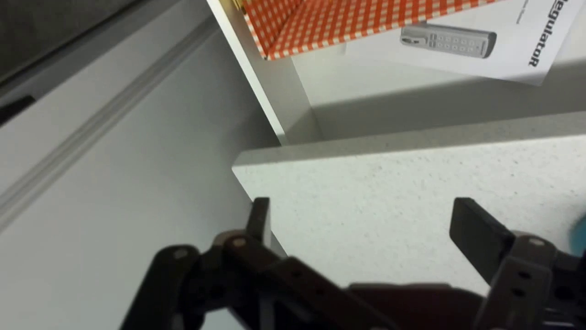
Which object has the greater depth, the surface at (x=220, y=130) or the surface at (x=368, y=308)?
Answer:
The surface at (x=220, y=130)
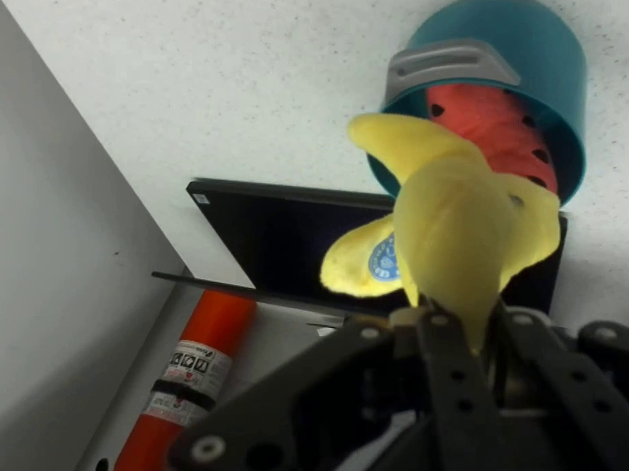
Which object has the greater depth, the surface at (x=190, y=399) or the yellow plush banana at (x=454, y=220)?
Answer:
The surface at (x=190, y=399)
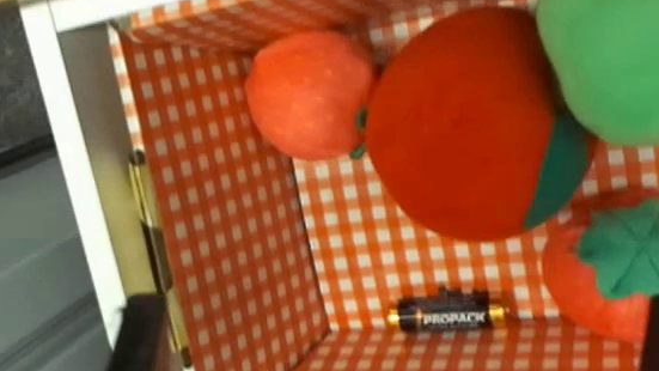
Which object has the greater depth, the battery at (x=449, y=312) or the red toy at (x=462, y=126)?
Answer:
The battery
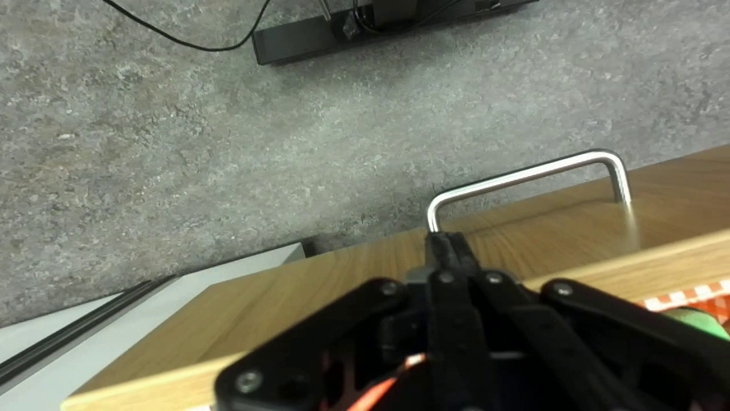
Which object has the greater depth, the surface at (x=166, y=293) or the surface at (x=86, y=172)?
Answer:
The surface at (x=86, y=172)
